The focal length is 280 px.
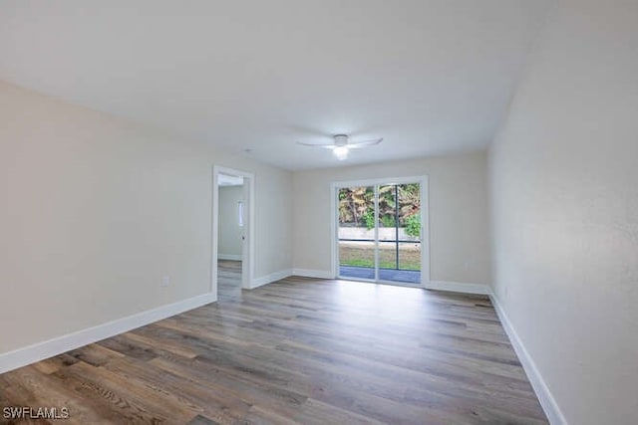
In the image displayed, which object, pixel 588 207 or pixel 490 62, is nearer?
pixel 588 207

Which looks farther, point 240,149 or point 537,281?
point 240,149

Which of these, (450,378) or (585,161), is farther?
(450,378)

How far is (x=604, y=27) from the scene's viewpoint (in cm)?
104

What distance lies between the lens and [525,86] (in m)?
2.12

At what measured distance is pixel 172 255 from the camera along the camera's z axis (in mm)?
3738

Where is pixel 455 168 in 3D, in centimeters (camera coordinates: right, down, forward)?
(241, -78, 493)

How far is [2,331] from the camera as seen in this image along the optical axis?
2.28 m

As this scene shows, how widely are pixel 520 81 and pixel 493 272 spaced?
293cm

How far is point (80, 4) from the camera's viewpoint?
1.51m

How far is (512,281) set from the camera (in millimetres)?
2789

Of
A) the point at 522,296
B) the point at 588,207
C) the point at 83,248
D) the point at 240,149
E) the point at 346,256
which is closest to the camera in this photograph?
the point at 588,207

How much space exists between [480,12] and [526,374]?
260 centimetres

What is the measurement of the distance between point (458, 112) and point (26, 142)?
4135mm

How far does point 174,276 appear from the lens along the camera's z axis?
3.77m

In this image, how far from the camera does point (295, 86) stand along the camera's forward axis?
2.42m

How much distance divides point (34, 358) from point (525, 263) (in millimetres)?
4268

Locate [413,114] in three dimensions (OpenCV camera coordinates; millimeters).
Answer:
(1041, -1079, 3074)

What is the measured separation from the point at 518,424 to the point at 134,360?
298cm

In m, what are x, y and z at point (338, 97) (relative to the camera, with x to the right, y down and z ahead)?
(0.18, -1.09, 2.62)

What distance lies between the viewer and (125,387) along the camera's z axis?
2088mm

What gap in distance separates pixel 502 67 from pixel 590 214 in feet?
4.87

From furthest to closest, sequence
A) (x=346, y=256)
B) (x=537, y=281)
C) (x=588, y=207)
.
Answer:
(x=346, y=256)
(x=537, y=281)
(x=588, y=207)
